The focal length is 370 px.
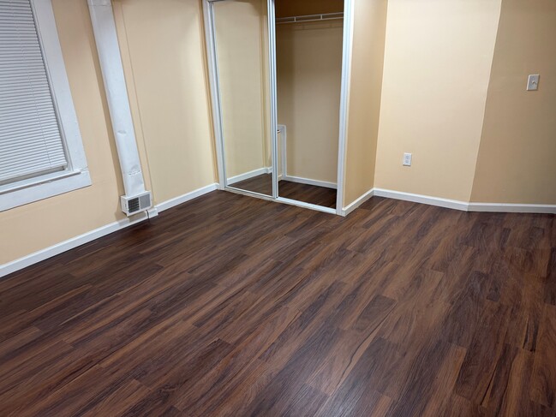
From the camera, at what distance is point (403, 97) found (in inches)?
140

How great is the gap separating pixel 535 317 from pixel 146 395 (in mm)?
2147

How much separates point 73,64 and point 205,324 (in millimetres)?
2172

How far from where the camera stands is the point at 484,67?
313 centimetres

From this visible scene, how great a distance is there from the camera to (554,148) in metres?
3.17

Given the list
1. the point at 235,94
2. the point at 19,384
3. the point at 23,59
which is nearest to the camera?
the point at 19,384

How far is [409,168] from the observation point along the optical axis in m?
3.74

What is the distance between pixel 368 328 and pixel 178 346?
1.05 m

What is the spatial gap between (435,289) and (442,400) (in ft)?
2.88

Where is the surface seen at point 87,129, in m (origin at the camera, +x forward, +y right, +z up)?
(2.94, -1.53, 0.63)

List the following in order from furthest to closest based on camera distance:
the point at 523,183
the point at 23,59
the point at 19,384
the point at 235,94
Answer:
the point at 235,94, the point at 523,183, the point at 23,59, the point at 19,384

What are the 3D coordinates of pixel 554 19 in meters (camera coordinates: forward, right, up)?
(2.82, 2.14, 1.46)

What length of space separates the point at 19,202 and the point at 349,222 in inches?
104

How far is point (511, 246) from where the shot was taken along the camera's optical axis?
9.47ft

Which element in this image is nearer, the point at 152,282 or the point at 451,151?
the point at 152,282

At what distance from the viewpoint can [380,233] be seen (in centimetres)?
316

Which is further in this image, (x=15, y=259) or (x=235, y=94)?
(x=235, y=94)

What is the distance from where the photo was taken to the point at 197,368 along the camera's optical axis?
182 cm

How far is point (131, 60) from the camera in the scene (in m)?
3.13

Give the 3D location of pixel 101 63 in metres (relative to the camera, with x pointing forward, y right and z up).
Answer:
(2.89, -1.40, 1.14)

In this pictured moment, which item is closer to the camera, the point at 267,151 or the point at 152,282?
the point at 152,282

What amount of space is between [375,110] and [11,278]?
11.2 feet

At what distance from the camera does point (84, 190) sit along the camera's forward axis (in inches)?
119
